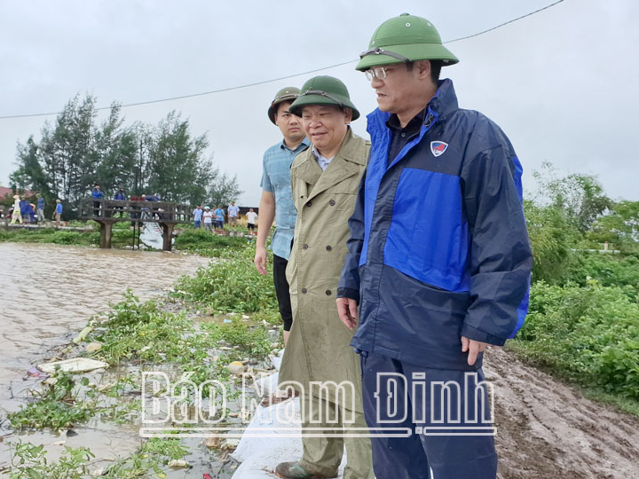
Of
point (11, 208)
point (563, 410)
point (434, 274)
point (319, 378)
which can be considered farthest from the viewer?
point (11, 208)

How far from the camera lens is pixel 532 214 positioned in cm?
1066

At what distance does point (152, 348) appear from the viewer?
476 centimetres

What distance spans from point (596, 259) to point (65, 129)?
2958cm

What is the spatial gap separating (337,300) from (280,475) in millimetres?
900

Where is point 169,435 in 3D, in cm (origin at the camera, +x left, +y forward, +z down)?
(75, 291, 98)

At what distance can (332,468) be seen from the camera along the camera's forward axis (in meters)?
2.52

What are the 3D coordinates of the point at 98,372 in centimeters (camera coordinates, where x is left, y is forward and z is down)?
(163, 430, 99)

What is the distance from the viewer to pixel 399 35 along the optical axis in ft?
6.12

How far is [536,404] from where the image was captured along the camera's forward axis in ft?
14.3

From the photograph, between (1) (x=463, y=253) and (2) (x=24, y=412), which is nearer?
(1) (x=463, y=253)

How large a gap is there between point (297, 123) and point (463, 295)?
1930 mm

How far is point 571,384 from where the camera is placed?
18.4 ft

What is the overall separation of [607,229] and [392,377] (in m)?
21.4

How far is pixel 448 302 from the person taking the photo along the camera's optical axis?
171 centimetres

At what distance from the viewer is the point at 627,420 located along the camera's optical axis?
4621 millimetres

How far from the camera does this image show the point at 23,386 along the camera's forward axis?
4.03m

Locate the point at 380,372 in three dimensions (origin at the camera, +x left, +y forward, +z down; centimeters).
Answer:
(-20, 188, 43)

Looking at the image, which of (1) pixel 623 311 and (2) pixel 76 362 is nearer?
(2) pixel 76 362

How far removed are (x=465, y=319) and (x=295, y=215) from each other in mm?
1859

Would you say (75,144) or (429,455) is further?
(75,144)

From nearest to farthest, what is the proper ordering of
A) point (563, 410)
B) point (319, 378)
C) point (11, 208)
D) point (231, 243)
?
point (319, 378) → point (563, 410) → point (231, 243) → point (11, 208)

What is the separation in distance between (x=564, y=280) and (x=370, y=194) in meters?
9.93
